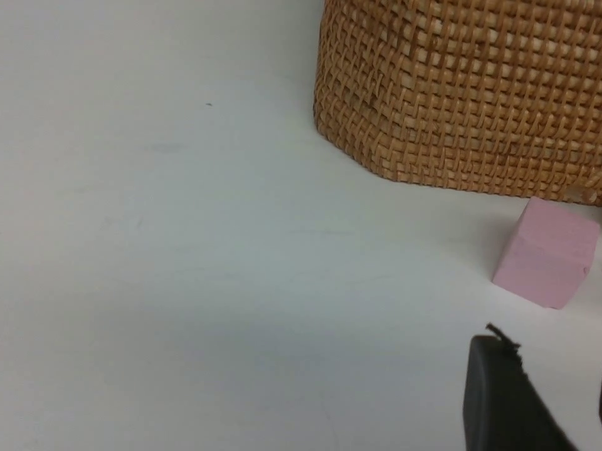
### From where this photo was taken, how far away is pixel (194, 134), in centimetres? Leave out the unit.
31.8

